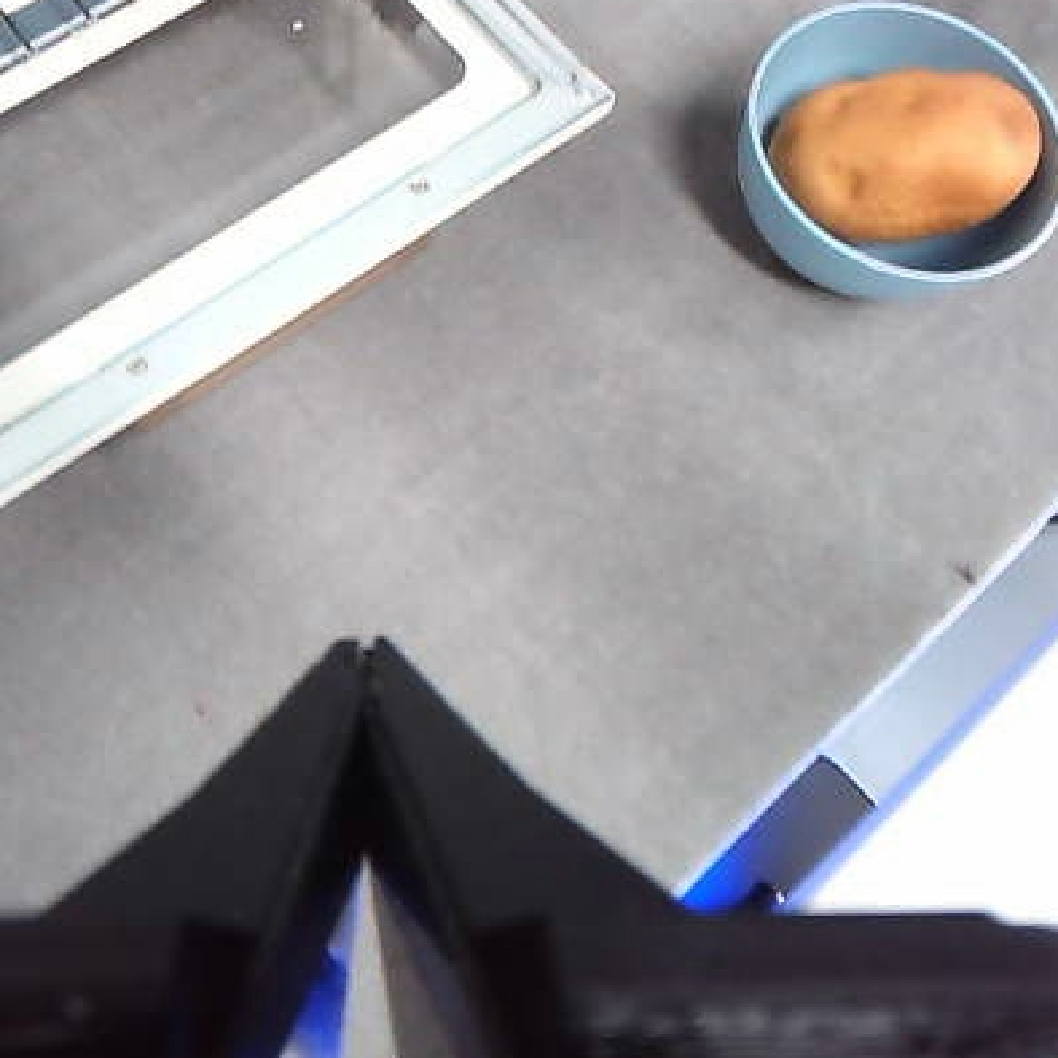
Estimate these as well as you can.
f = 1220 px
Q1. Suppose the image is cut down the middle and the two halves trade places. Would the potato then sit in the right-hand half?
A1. no

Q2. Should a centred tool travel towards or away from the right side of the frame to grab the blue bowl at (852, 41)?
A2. towards

